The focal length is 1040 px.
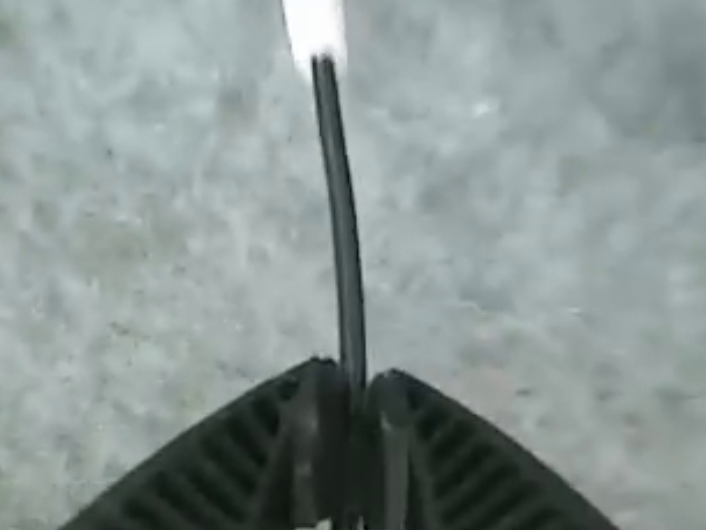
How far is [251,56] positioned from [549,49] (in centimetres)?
5.2

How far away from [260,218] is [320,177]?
14 mm

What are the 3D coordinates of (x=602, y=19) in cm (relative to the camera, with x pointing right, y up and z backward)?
(4.3, 4.2, -17.6)

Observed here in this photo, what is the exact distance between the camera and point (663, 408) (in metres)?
0.211

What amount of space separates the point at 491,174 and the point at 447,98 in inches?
0.66

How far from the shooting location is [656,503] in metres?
0.221

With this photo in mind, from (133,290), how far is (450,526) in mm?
117

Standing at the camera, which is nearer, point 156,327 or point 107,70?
point 107,70

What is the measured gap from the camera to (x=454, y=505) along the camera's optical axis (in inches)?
4.13

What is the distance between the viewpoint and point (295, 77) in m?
0.184

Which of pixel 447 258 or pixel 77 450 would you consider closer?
pixel 447 258

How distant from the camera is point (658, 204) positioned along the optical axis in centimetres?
19.1

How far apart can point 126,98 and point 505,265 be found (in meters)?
0.076

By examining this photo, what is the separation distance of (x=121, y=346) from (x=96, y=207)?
1.18 inches

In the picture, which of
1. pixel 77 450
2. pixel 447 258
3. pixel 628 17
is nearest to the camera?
pixel 628 17

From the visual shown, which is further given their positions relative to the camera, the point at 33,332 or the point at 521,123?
the point at 33,332

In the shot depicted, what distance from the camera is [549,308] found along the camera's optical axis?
0.202 m

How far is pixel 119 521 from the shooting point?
9.9 centimetres

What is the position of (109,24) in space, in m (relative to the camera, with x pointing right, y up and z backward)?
(-0.042, 0.042, -0.182)

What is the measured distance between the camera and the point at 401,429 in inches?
4.58

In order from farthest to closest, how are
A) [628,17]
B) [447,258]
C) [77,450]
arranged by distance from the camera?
[77,450] → [447,258] → [628,17]

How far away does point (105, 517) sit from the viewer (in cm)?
9.9

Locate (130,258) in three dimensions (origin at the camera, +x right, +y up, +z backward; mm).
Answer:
(-42, 1, -202)
